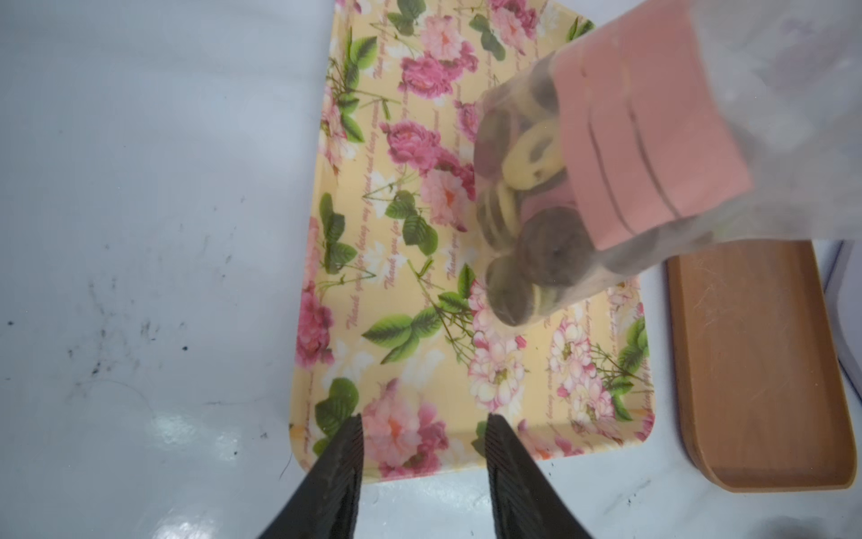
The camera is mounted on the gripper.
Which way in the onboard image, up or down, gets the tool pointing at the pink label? Up
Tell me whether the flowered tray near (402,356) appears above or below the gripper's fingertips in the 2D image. Above
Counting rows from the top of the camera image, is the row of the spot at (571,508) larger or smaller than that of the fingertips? Larger
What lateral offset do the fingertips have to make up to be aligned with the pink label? Right: 6.8 centimetres
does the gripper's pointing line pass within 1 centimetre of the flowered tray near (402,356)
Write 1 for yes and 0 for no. 0
